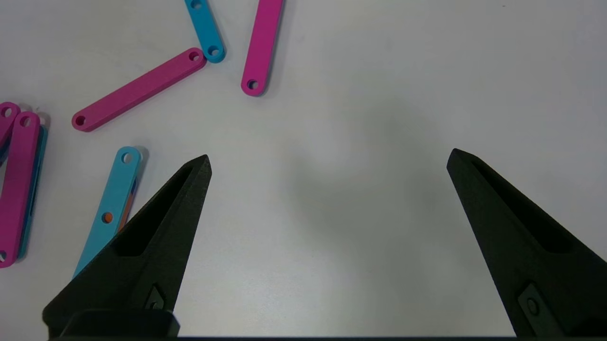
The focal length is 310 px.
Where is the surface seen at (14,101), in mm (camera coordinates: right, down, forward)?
(-264, -66, 278)

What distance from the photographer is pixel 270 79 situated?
0.271 m

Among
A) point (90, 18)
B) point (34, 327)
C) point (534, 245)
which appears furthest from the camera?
point (90, 18)

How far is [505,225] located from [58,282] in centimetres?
31.3

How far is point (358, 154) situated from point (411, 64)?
9.4 cm

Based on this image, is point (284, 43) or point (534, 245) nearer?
point (534, 245)

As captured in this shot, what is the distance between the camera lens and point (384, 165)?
253mm

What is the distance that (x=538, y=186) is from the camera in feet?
0.801

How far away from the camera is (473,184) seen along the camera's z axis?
0.104 m

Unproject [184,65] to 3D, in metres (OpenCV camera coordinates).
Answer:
(-0.106, -0.095, 0.268)

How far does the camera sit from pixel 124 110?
267mm

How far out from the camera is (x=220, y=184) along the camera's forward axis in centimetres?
25.6

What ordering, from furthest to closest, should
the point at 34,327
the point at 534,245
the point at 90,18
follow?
the point at 90,18 → the point at 34,327 → the point at 534,245

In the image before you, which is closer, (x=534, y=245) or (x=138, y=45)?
(x=534, y=245)

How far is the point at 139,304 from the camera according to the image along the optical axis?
0.227ft

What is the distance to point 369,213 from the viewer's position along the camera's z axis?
246 millimetres

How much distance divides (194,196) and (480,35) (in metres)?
0.283

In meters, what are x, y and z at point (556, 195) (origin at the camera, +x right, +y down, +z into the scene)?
(0.198, 0.017, 0.242)

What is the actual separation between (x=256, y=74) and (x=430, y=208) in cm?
17.9

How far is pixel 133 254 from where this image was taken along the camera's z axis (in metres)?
0.077

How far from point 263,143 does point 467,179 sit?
181 mm
